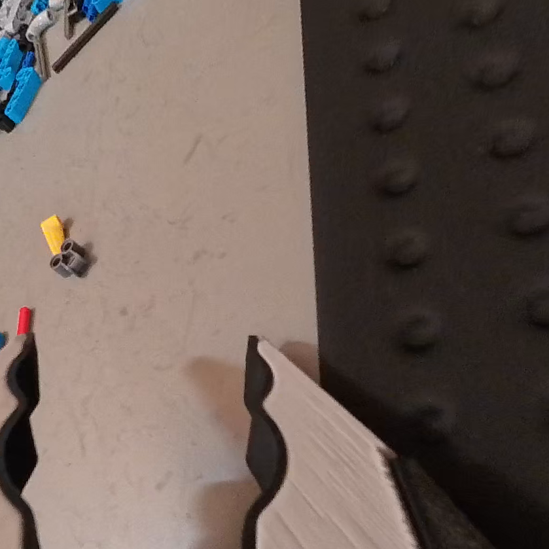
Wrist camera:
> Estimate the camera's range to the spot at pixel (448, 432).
Roughly 4.5 inches.
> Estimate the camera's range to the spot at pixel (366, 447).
Roughly 3.8 inches.
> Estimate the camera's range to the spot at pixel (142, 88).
Roughly 10.4 inches.
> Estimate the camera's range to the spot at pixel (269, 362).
Roughly 4.8 inches.
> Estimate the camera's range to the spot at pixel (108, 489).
Roughly 6.2 inches.
